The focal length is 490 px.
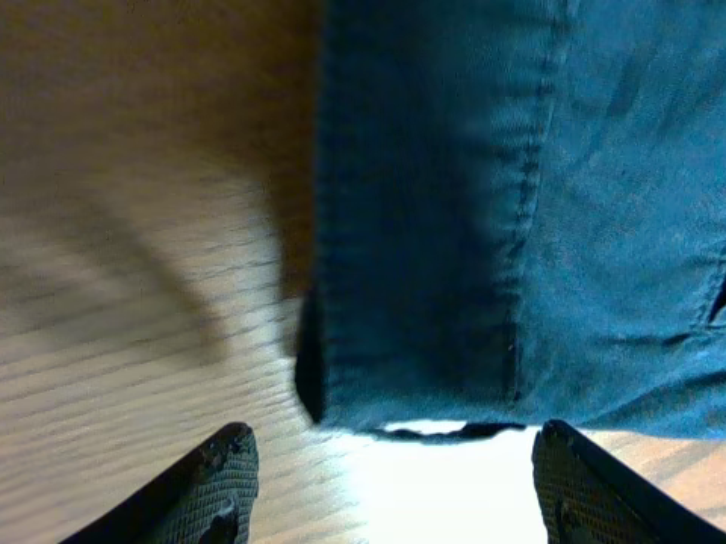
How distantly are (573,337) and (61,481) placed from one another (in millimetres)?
121

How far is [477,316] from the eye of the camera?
0.090m

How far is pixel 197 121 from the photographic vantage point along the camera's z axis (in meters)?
0.086

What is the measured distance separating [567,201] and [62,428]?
115 mm

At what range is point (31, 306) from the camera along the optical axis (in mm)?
96

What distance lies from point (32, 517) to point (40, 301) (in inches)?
2.35

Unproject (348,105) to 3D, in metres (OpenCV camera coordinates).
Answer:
(-0.002, -0.027, 0.079)

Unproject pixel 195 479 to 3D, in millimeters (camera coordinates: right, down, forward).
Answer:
(-24, 30, 72)

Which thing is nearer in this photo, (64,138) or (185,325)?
(64,138)

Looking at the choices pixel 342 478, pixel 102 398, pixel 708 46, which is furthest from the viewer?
pixel 342 478

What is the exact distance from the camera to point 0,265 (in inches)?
3.61

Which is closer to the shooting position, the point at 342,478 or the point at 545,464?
the point at 545,464

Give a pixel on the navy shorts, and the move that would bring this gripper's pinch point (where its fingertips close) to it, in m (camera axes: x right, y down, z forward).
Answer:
(592, 227), offset (0.040, -0.043, -0.001)

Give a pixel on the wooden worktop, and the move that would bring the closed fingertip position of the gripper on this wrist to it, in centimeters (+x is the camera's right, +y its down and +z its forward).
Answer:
[61,333], offset (-6.5, -2.2, 0.5)

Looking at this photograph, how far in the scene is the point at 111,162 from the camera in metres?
0.087

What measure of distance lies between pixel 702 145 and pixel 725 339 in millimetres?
53

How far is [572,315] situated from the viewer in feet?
0.336

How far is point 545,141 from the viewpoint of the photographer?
8.5cm

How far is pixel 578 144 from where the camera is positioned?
0.087 metres
